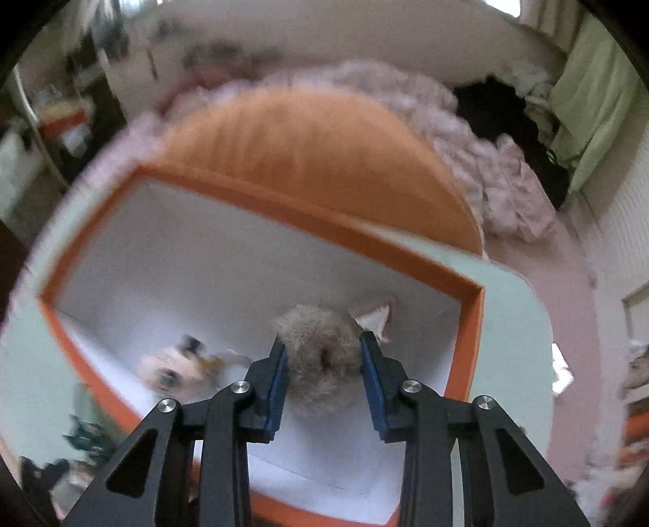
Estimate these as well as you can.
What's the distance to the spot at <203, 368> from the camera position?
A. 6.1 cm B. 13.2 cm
B

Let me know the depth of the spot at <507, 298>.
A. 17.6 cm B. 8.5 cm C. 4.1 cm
A

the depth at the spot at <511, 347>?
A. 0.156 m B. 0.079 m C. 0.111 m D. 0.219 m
A

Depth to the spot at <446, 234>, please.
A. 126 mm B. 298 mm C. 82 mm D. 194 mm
D

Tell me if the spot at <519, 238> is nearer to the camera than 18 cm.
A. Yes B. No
B

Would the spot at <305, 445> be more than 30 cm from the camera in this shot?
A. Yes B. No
B

